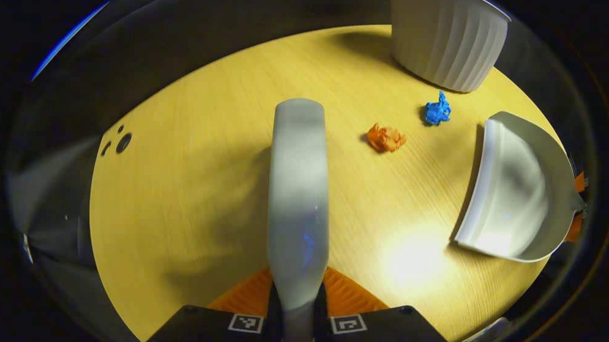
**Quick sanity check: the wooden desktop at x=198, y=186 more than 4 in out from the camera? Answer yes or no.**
yes

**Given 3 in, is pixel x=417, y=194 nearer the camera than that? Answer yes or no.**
no

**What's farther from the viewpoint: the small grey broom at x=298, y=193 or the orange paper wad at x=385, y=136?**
the orange paper wad

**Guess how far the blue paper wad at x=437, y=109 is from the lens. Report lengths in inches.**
7.4 in

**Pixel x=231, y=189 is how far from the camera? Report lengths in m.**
0.196 m

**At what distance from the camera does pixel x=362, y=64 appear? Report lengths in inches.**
10.3 in

